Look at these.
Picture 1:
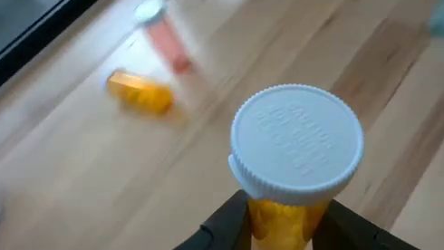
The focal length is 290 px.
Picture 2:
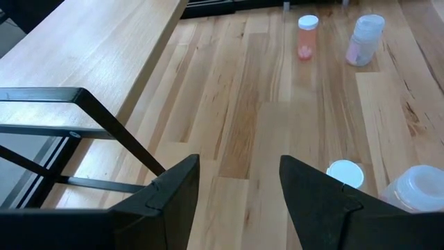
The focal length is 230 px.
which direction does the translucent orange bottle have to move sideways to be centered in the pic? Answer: left
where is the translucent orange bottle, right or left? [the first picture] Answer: left
